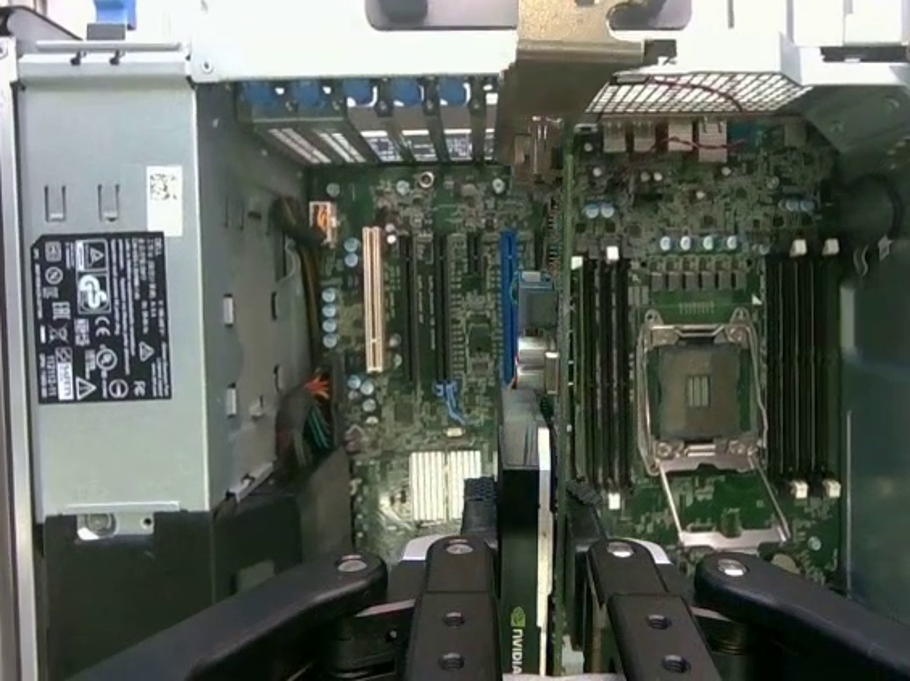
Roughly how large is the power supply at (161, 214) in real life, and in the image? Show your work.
Physical span ≈ 17.3 cm
Edges: (155, 54), (174, 511)
Span in pixels = √((174 − 155)² + (511 − 54)²) = 457 px
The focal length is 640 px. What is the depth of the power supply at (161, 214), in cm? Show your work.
Distance = focal length × physical span ÷ span in pixels = 640 × 17.3 ÷ 457 = 24.2 cm
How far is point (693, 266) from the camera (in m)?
0.392
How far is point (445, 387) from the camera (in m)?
0.380
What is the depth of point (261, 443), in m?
0.300
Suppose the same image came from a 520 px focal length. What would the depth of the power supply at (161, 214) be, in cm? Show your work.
Distance = focal length × physical span ÷ span in pixels = 520 × 17.3 ÷ 457 = 19.7 cm
